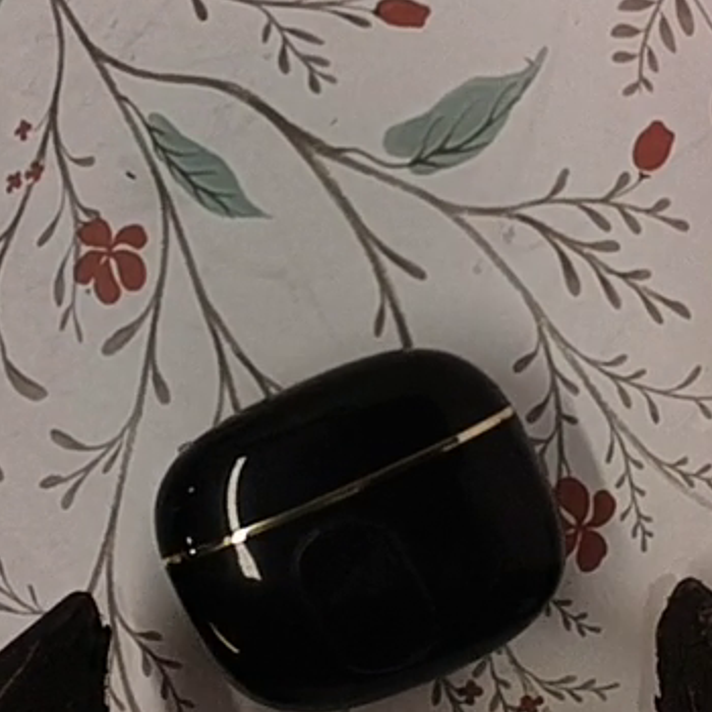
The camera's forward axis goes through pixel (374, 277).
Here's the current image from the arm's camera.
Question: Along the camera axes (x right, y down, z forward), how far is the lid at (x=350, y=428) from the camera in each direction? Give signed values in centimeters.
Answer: (-0.3, 1.9, 8.5)

